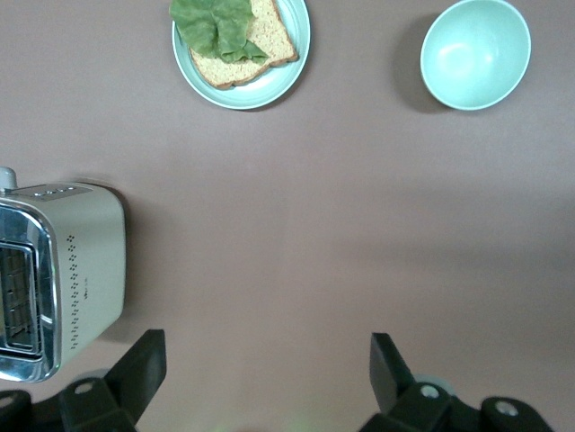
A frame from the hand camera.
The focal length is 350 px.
Still short of the toaster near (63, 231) after the jaws advance 70cm straight ahead? Format: JSON -> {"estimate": false}
Along the gripper frame's vertical axis, how far is the toaster from where the gripper points (cm)? Roughly is fine. Format: JSON Count down as positive. -> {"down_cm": -2}
What's the horizontal offset of the toaster from the tool tip in this view (cm)? Roughly is fine. Format: JSON Use signs: + is right. -> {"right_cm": -28}
